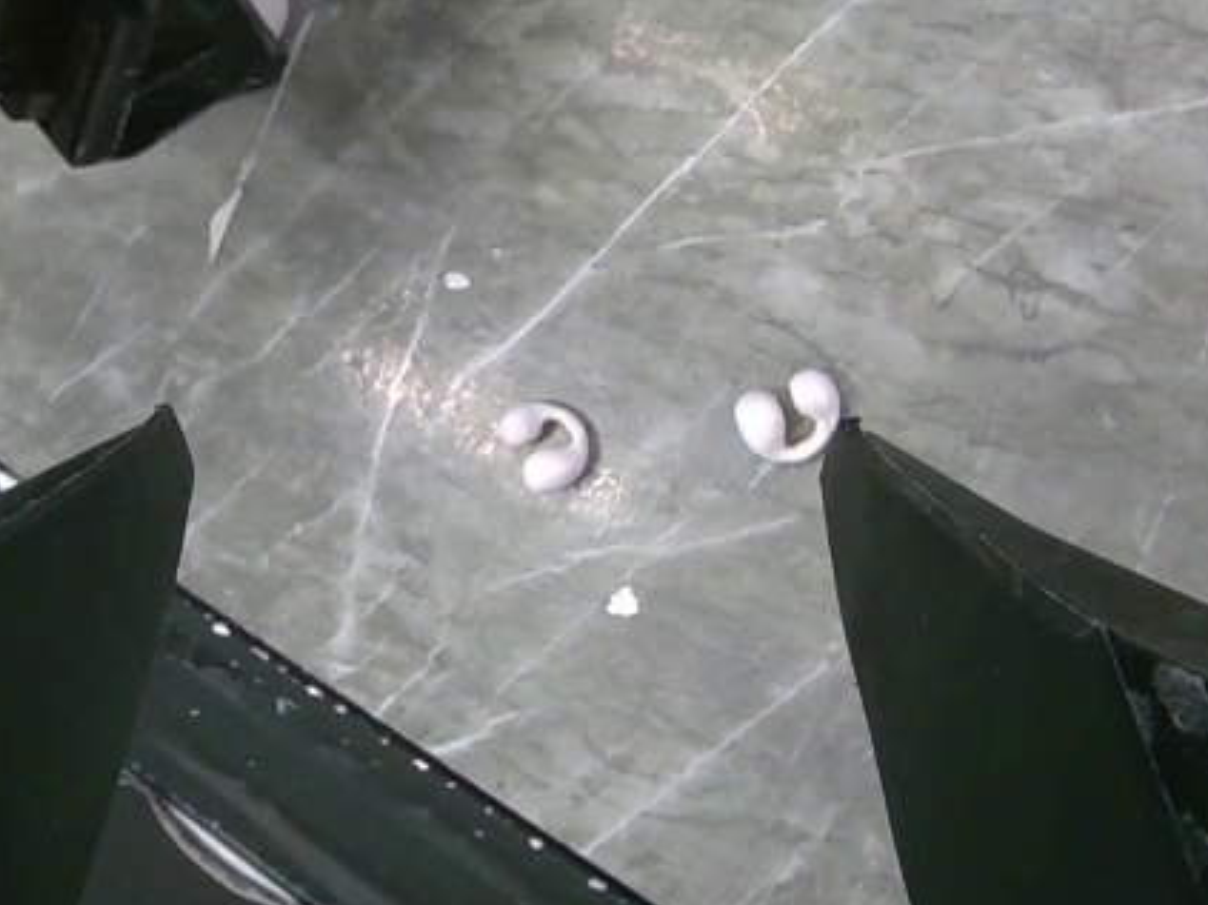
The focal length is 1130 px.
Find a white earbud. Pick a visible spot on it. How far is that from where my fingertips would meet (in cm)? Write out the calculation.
Where the fingertips would meet: pixel (500, 450), depth ~ 14.9 cm
White earbud: pixel (555, 466), depth ~ 31.9 cm
Forward = object depth - fingertip depth = 31.9 - 14.9 = 17.0 cm
Right of the fingertips ~ 1.0 cm
Down from the fingertips ~ 2.6 cm
Straight-line distance = sqrt(forward**2 + right**2 + down**2) = sqrt(17.0**2 + 1.0**2 + 2.6**2) = 17.2 cm
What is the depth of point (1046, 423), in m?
0.286
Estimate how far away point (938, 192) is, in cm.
29.6
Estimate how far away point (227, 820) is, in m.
0.361
